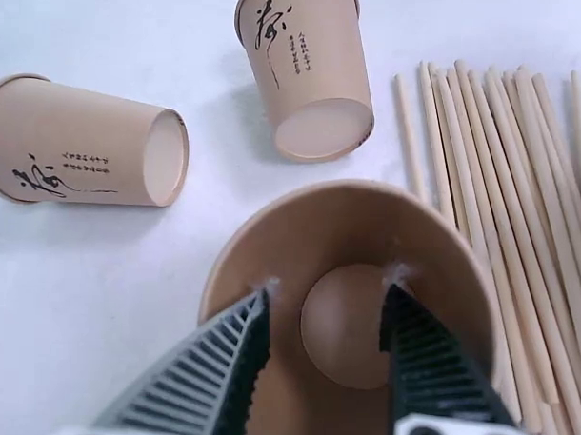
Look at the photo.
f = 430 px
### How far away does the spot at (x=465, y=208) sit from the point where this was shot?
20.9 centimetres.

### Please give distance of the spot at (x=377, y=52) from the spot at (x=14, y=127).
21.5 centimetres.

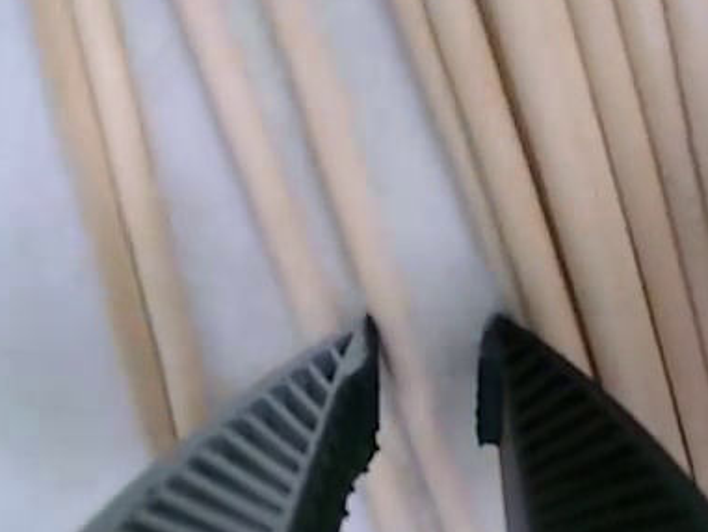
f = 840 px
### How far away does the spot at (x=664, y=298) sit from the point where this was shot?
11.8 centimetres.

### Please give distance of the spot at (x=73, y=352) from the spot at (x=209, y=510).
5.1 centimetres.

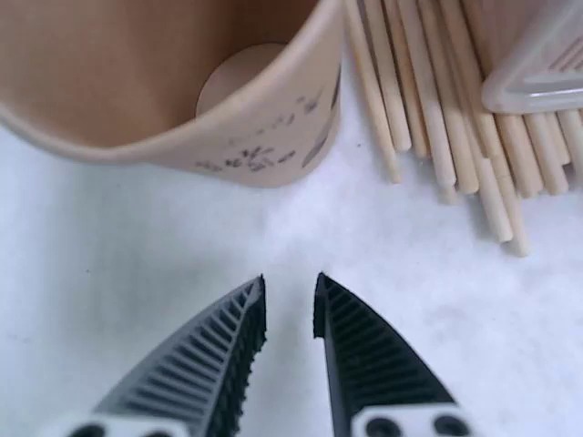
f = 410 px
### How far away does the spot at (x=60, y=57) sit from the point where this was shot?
9.0 centimetres.

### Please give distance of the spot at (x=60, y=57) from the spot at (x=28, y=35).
0.8 centimetres.

